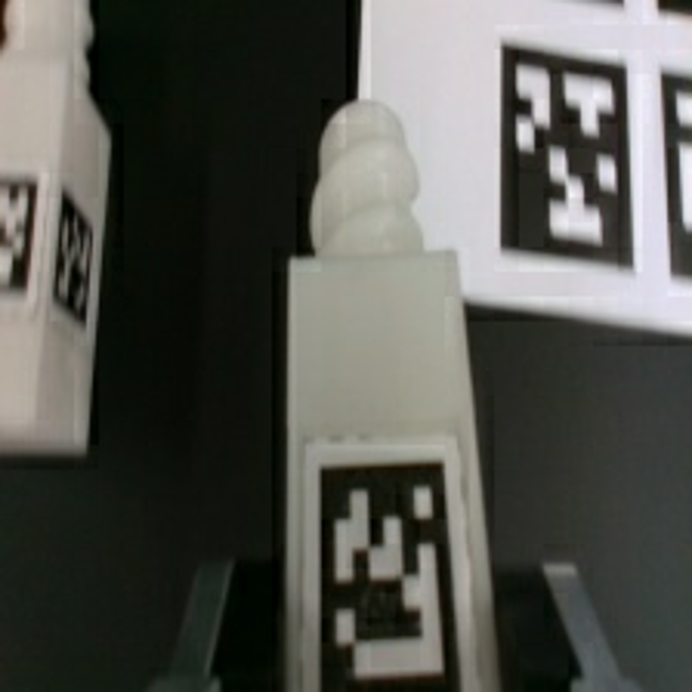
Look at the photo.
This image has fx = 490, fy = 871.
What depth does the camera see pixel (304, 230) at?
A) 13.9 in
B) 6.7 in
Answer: B)
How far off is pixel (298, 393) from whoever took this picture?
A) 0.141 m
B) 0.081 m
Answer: B)
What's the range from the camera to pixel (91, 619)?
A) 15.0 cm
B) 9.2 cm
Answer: A)
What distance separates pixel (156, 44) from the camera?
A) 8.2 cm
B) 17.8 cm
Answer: B)
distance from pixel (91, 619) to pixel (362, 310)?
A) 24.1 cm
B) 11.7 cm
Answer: B)
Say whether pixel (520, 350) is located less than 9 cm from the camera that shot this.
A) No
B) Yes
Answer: A)
